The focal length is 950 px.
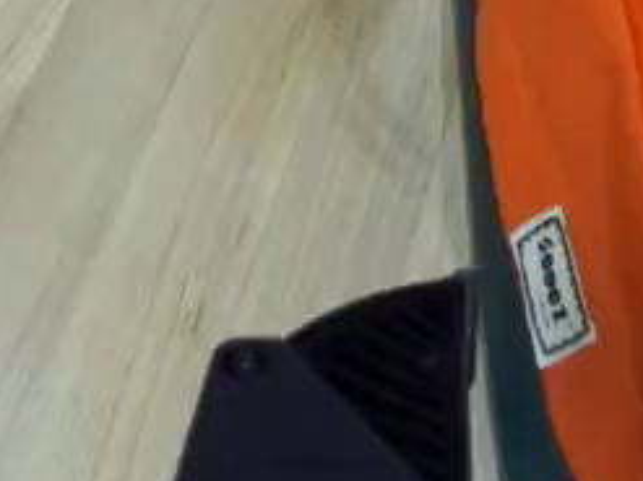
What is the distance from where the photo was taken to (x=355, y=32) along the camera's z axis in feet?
1.08

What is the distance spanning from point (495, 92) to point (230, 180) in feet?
0.34

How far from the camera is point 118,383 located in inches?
11.31

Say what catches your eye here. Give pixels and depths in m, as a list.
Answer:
- bag (633, 157): 0.204 m

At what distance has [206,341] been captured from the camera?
289mm

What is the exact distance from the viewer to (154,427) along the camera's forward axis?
11.03 inches

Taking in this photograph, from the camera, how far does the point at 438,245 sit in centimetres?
29.2

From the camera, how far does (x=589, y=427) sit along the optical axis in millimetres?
215

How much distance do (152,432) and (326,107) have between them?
117 millimetres

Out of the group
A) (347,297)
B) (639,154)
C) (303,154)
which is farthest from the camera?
(303,154)

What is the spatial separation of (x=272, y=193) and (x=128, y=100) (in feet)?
0.20

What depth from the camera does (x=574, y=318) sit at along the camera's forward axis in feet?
0.72

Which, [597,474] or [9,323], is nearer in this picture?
[597,474]

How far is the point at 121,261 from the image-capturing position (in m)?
0.30

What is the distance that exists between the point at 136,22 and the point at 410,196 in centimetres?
11.8

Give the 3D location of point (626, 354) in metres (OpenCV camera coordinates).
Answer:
(0.066, 0.025, 0.200)

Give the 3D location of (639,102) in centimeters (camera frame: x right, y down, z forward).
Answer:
(7.0, -3.1, 20.2)

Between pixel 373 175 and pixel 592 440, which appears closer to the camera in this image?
pixel 592 440
